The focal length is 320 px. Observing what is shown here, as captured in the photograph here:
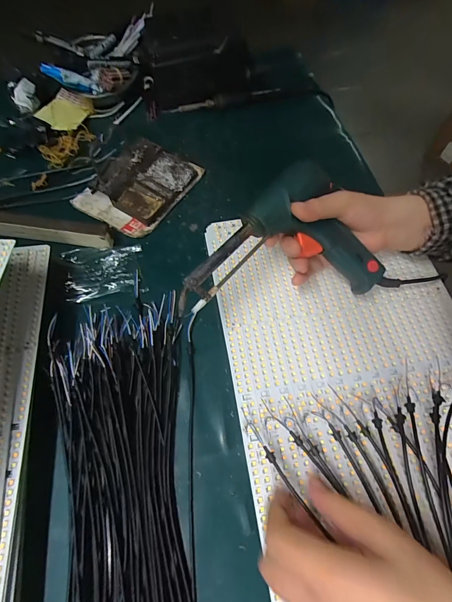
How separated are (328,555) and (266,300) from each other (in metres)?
0.220

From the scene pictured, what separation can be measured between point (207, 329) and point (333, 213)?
17.5 cm

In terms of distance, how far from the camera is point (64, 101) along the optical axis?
492mm

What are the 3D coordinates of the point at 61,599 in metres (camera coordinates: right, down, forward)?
(-0.129, 0.235, 0.248)

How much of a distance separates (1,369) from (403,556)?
332mm

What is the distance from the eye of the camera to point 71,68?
45.2 cm

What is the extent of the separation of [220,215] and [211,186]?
0.053 meters

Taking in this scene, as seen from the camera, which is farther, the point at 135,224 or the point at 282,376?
the point at 135,224

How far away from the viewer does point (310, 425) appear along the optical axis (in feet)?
0.943

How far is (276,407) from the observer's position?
296mm

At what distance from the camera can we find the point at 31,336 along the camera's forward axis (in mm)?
304

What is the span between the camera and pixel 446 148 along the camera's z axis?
1.368m

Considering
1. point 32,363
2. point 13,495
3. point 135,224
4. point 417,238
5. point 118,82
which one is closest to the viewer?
point 13,495

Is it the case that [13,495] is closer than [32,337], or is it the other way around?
[13,495]

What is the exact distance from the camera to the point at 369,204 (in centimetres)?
30.8

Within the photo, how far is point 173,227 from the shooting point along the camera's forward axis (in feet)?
1.358

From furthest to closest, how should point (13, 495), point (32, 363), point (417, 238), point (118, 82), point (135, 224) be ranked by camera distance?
point (118, 82), point (135, 224), point (417, 238), point (32, 363), point (13, 495)

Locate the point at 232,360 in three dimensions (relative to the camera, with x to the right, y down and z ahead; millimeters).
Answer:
(7, 60, 317)

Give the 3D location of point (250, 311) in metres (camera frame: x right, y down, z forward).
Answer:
(0.026, 0.011, 0.341)

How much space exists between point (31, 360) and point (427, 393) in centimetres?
37.3

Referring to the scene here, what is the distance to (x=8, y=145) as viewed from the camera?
448 millimetres

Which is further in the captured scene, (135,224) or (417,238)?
(135,224)

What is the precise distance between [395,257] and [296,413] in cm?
21.5
